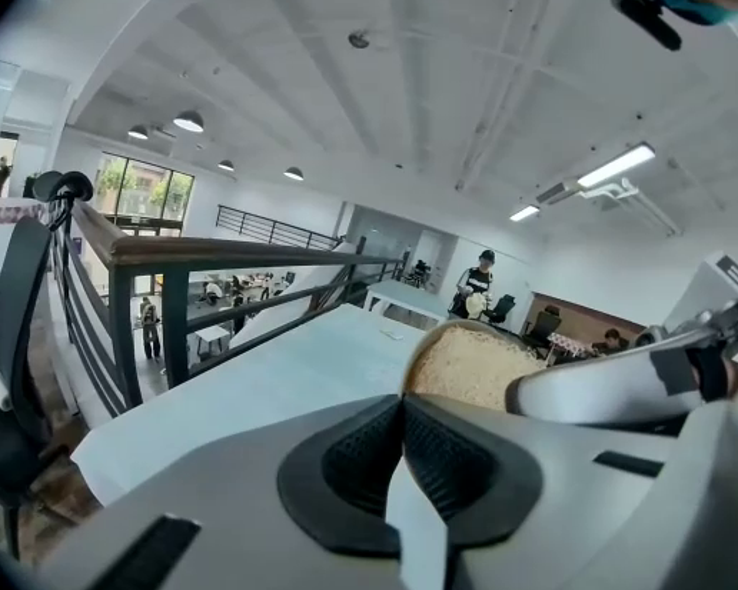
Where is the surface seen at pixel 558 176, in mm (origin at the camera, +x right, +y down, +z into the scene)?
(3212, -2098, 2578)

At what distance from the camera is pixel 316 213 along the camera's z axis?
233.04 inches

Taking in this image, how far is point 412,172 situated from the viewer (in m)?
5.29

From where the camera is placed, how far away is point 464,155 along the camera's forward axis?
3.51 meters

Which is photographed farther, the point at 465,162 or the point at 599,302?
the point at 465,162

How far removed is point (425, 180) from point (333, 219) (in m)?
2.74

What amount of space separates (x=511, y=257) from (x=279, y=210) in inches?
264.55

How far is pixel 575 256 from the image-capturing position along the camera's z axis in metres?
3.31

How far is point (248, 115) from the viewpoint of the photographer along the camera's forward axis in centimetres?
383.2

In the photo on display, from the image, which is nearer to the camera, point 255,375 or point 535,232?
point 255,375

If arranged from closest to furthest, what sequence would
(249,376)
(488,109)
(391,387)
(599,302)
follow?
(249,376) → (391,387) → (488,109) → (599,302)

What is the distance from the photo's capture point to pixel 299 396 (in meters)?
0.47

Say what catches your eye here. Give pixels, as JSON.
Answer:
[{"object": "scrubber", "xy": [468, 365]}]

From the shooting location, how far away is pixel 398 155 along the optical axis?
4.84m

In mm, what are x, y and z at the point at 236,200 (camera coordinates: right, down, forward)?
(-4196, -2897, 6021)

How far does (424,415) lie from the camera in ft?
0.25

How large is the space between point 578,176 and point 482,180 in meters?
2.70

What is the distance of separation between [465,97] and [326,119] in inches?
123.62
